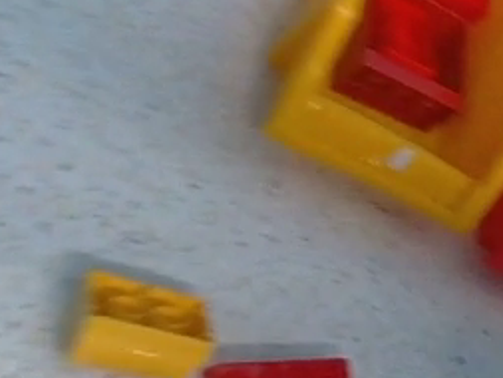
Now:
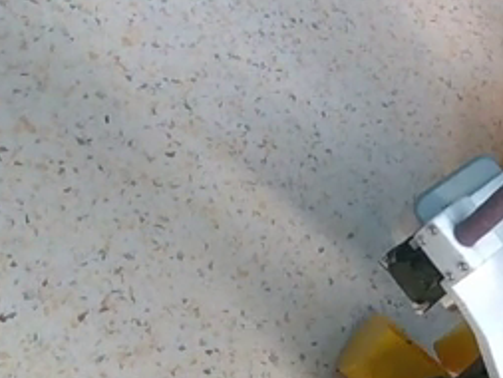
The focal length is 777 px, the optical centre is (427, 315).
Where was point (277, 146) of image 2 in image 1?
out of view
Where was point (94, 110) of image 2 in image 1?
out of view
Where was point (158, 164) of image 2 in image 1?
out of view
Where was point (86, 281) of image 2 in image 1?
out of view
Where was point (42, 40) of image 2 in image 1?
out of view
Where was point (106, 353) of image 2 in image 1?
out of view
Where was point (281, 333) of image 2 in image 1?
out of view
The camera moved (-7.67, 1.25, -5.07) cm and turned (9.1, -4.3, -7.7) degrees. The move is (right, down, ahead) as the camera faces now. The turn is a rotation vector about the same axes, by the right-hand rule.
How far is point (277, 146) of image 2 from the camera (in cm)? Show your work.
Match in image 1: out of view, so can't triangulate
Depth by eye ~ 36.7 cm
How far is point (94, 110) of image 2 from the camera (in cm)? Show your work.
Match in image 1: out of view, so can't triangulate
Depth by eye ~ 31.8 cm
